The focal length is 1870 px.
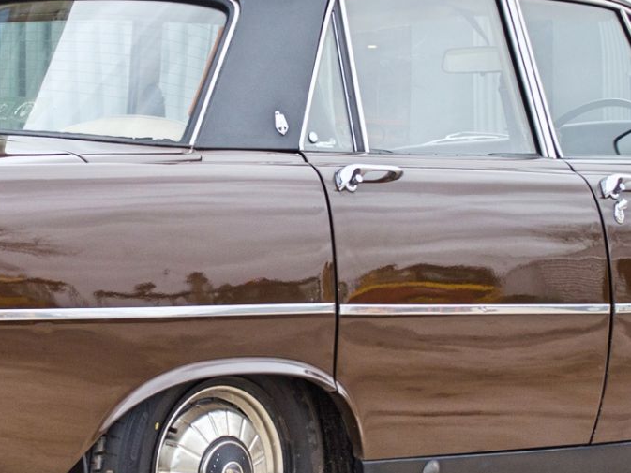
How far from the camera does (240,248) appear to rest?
426cm

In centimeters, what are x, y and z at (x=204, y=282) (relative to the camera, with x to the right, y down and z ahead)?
(-25, 10, 419)

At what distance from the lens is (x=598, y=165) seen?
17.5 feet

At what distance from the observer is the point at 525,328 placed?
4863 mm

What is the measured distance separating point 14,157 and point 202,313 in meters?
0.54

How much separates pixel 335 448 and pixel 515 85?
4.12ft

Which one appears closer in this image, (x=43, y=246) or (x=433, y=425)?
(x=43, y=246)

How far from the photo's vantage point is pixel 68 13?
15.7 ft

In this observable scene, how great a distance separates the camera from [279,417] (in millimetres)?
4449

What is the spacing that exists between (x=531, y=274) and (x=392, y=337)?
0.51 m

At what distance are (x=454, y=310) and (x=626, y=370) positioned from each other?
26.9 inches

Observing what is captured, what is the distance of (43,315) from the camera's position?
392 centimetres

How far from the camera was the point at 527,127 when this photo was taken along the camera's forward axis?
5.25 metres

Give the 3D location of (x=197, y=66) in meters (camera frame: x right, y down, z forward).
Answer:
(-0.29, -0.42, 4.61)

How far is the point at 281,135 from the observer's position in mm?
4605

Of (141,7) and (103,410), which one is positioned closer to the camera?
(103,410)

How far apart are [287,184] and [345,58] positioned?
574 millimetres

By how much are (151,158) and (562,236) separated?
125 centimetres

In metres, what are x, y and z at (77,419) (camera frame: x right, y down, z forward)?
(-0.51, 0.39, 3.98)

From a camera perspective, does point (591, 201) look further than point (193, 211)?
Yes

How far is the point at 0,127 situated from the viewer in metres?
4.52
